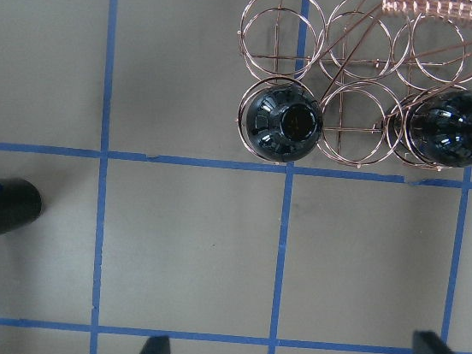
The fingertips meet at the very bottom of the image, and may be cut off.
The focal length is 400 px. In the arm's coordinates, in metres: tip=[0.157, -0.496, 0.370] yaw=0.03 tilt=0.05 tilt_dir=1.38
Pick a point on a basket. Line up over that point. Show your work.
Basket: at (361, 50)
Spot straight below the gripper: (266, 226)
Gap right in the picture ≈ 0.127 m
Gap up in the picture ≈ 0.226 m
Picture right, in the arm's axes = (cos(yaw), sin(yaw)) = (cos(0.03), sin(0.03)) = (1.000, 0.030)
Picture up, in the arm's axes = (-sin(yaw), cos(yaw)) = (-0.030, 1.000)
Move = gap right · picture right + gap up · picture up = 0.127 · (1.000, 0.030) + 0.226 · (-0.030, 1.000) = (0.120, 0.230) m
Goal = tip + move = (0.157, -0.496) + (0.120, 0.230) = (0.277, -0.266) m
Distance to move = √(0.120² + 0.230²) = 0.259 m
Lined up before moving (within 0.02 m)? 0.259 ≥ 0.02, so no
